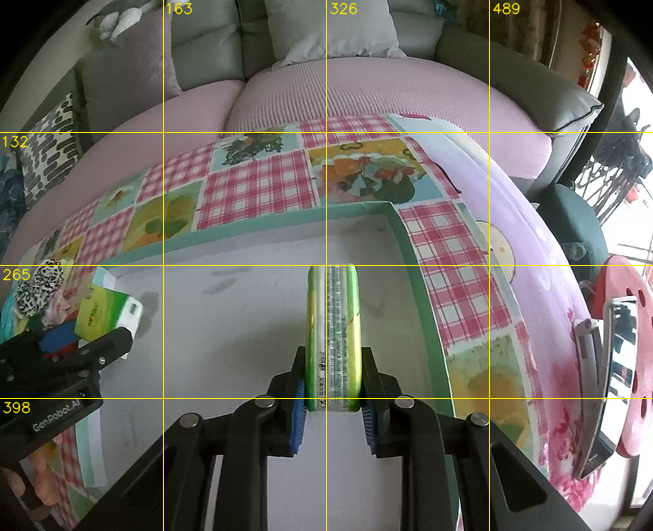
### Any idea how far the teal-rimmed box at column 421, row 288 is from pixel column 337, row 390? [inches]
3.3 inches

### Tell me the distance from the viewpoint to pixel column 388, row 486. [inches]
4.4 inches

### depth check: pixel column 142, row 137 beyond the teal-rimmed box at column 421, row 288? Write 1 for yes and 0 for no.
1

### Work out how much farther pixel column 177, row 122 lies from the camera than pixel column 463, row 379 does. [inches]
9.8 inches

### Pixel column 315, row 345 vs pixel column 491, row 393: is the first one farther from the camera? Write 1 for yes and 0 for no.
0

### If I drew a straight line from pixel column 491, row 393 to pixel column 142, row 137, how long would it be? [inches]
28.9 inches

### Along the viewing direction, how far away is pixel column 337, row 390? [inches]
3.4 inches

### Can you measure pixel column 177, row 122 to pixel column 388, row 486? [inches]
26.4 inches

